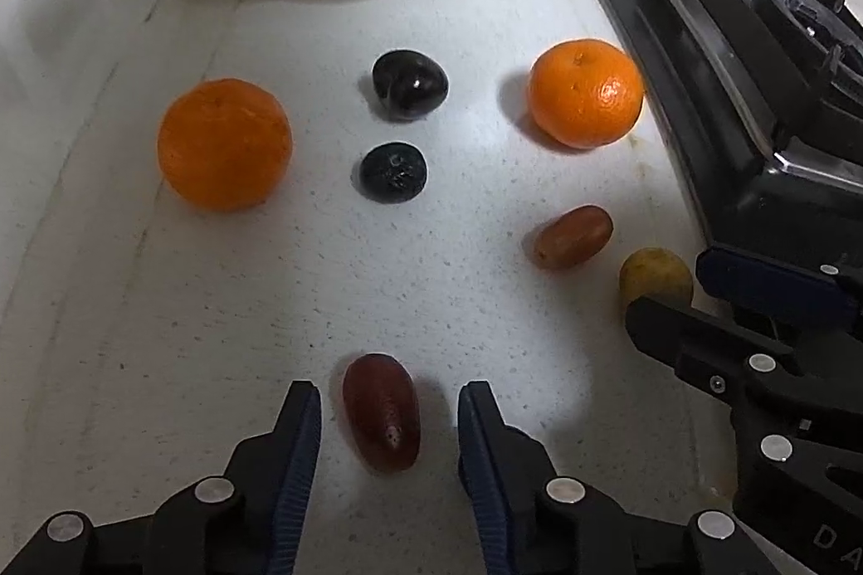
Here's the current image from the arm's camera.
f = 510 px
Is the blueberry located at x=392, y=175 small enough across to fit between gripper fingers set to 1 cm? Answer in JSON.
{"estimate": false}
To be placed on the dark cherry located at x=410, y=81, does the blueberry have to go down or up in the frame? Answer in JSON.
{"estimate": "up"}
